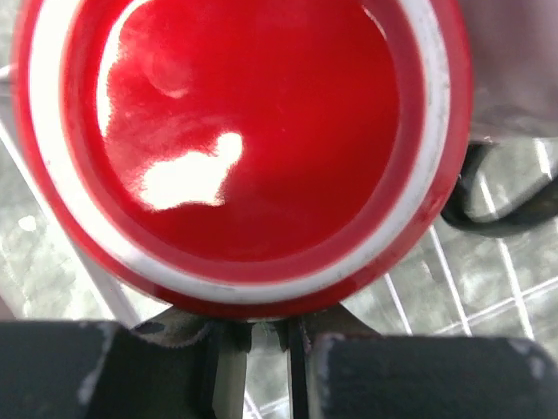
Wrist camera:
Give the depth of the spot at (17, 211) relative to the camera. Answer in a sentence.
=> The spot at (17, 211) appears at a camera distance of 20.3 cm.
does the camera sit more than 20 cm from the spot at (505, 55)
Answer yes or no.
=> No.
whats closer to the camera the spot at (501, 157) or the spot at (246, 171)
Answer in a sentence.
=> Of the spot at (501, 157) and the spot at (246, 171), the camera is closer to the spot at (246, 171).
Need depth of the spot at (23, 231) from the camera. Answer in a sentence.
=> The camera is separated from the spot at (23, 231) by 20.6 cm.
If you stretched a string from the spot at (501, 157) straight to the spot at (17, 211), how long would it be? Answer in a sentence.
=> A straight line from the spot at (501, 157) to the spot at (17, 211) would be 25.6 cm long.
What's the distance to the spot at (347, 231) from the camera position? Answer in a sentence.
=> Along the camera's viewing axis, the spot at (347, 231) is 7.3 cm out.
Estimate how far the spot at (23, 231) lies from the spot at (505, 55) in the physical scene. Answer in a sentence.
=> The distance of the spot at (505, 55) from the spot at (23, 231) is about 22.5 cm.
